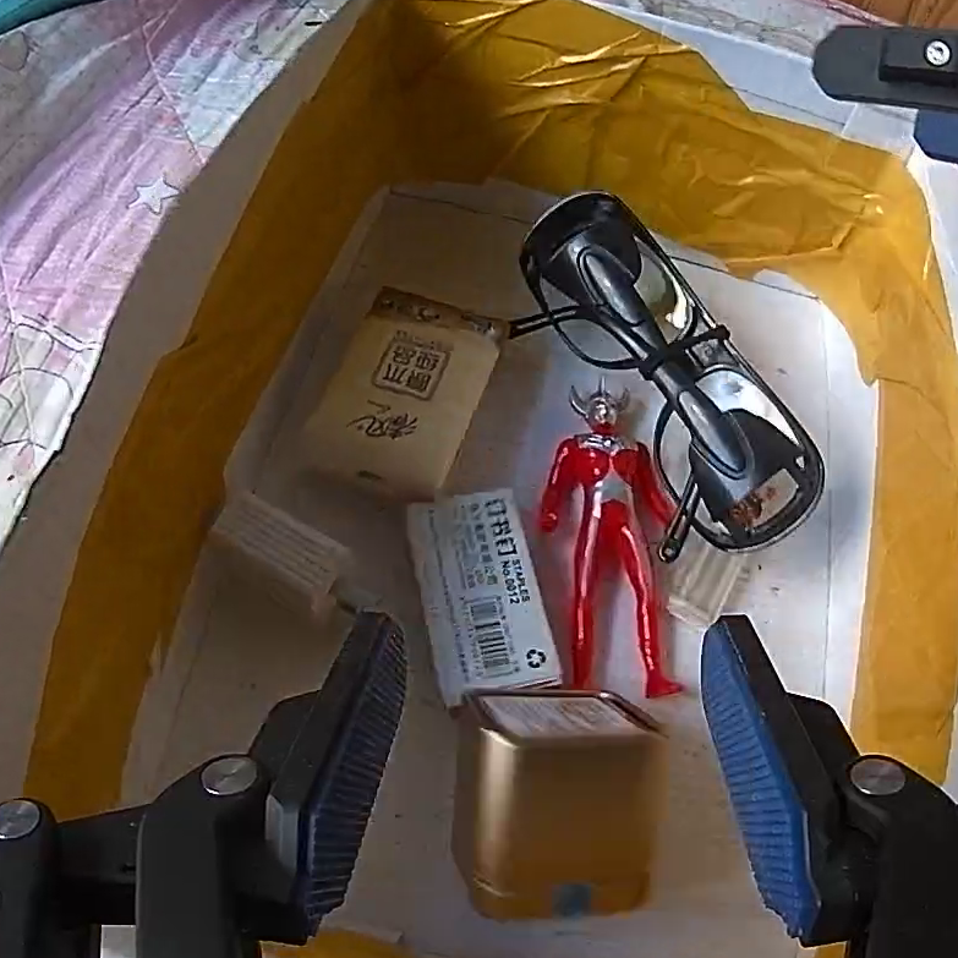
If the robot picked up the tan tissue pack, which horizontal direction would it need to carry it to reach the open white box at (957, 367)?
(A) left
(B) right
B
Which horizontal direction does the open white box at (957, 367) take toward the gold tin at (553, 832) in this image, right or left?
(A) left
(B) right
A
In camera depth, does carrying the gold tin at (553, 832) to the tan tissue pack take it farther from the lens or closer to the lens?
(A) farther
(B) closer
A
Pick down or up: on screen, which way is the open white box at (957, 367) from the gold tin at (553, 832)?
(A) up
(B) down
A
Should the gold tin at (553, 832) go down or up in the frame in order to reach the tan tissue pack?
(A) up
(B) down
A
